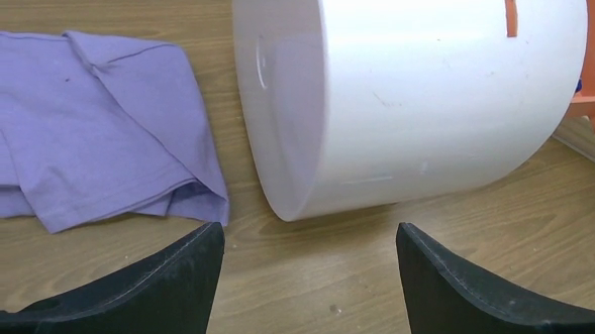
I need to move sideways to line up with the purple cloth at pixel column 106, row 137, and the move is 17.8cm to the left.
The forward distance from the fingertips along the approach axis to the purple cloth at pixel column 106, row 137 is 15.9cm.
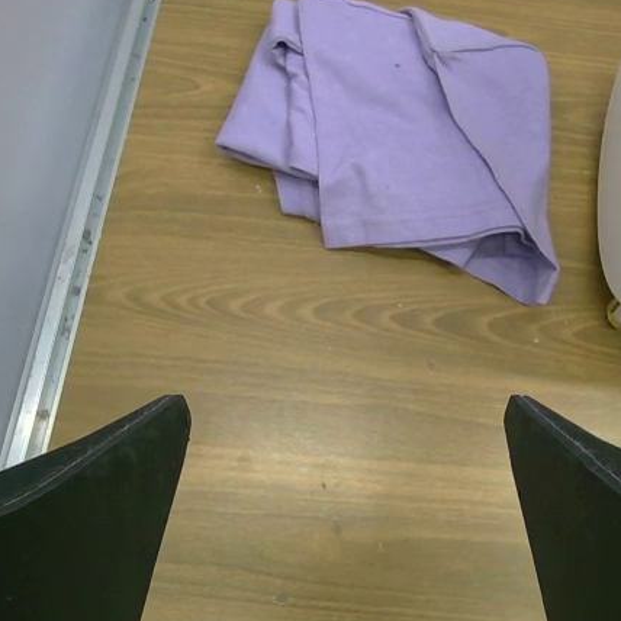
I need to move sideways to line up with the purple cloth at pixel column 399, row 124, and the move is 2.6cm to the right.
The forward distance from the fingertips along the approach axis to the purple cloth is 25.9cm.
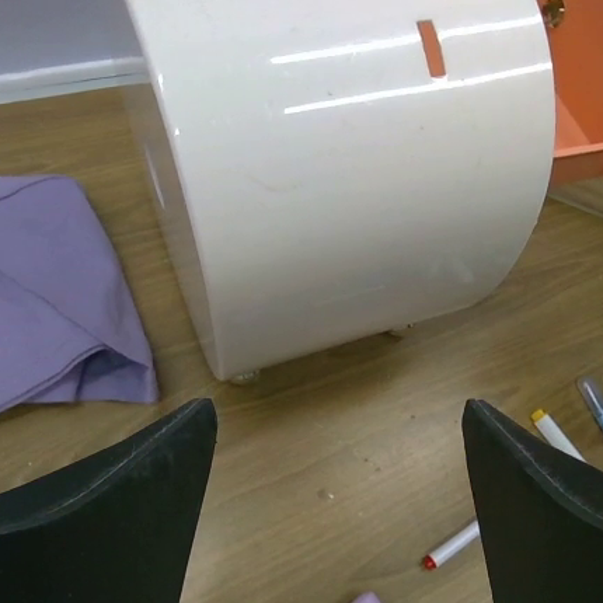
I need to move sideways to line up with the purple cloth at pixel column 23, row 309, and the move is 20.9cm to the left.
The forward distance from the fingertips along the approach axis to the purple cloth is 15.9cm.
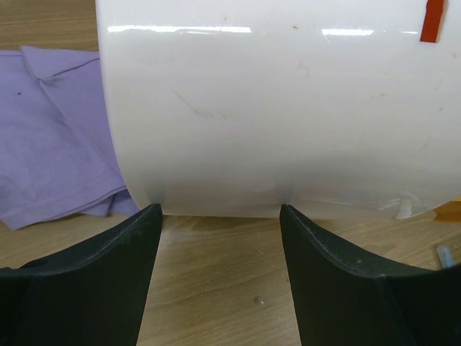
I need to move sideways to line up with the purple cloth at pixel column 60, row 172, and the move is 15.3cm to the left.
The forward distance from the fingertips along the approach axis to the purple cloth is 8.8cm.
